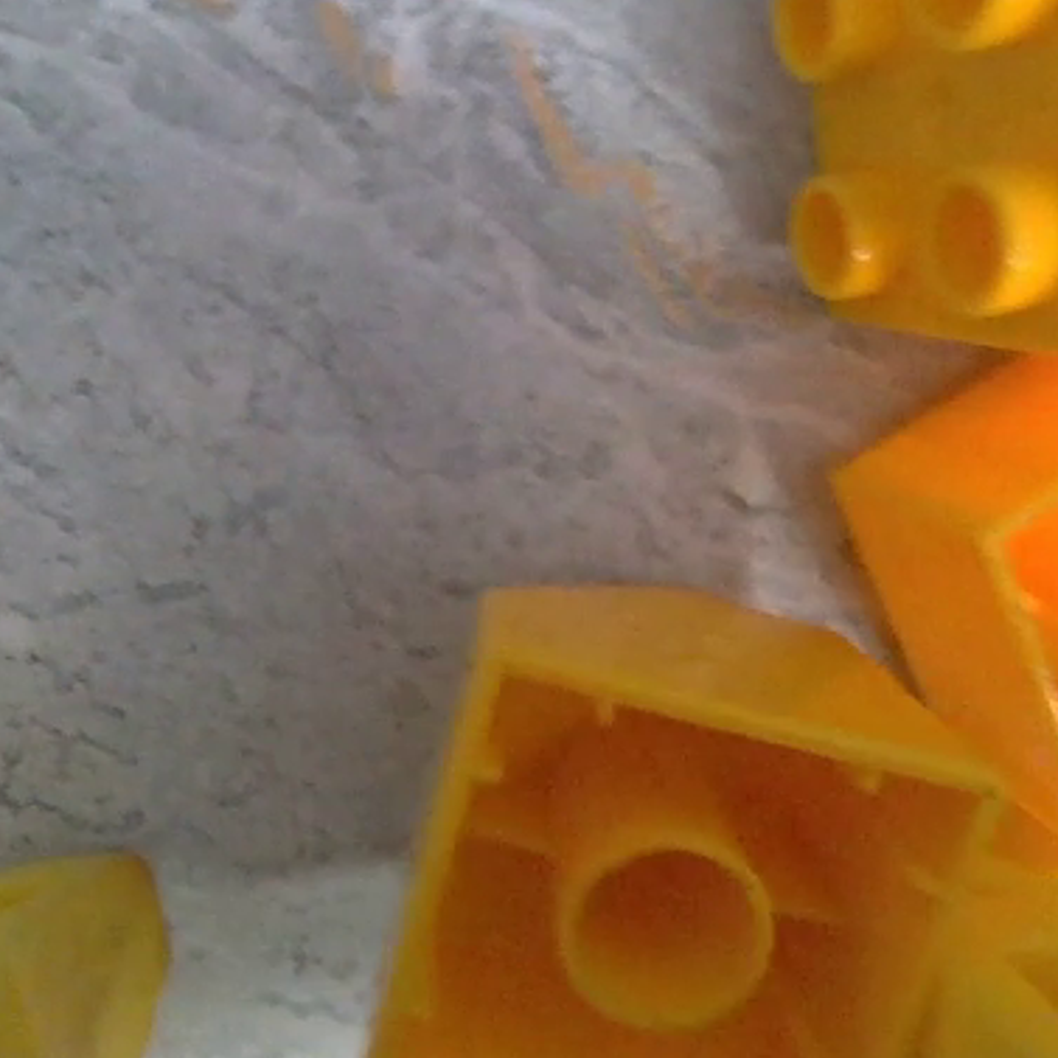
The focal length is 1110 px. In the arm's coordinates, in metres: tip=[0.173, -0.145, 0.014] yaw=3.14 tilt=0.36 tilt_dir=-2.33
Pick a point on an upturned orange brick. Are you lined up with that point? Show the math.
Upturned orange brick: at (672, 882)
Where the gripper would land: (461, 890)
Error right in the picture: about 0.013 m
Error up in the picture: about 0.007 m
Picture right, in the arm's axes = (cos(yaw), sin(yaw)) = (cos(3.14), sin(3.14)) = (-1.000, 0.002)
Picture up, in the arm's axes = (-sin(yaw), cos(yaw)) = (-0.002, -1.000)
Move = error right * picture right + error up * picture up = 0.013 * (-1.000, 0.002) + 0.007 * (-0.002, -1.000) = (-0.013, -0.007) m
New position = tip + move = (0.173, -0.145) + (-0.013, -0.007) = (0.160, -0.152) m
Distance to move = sqrt((-0.013)^2 + (-0.007)^2) = 0.015 m
Lined up (within 0.02 m)? 0.015 < 0.02, so yes
